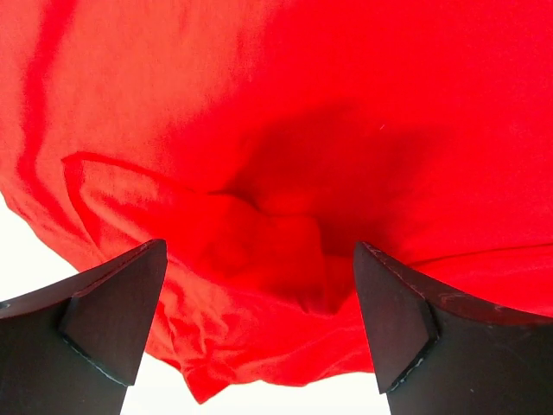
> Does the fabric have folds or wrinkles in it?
Yes, the fabric is folded and wrinkled.
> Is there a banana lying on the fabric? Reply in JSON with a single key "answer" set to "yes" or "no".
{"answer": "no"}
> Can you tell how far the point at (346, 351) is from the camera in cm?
25.9 cm.
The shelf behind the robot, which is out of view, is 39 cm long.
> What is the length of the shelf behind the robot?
The shelf behind the robot is 39 cm long.
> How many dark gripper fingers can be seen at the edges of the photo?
Two gripper fingers
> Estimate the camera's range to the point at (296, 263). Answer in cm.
17.9 cm.
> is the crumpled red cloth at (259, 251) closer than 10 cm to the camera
No.
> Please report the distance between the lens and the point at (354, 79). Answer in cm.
14.5 cm.
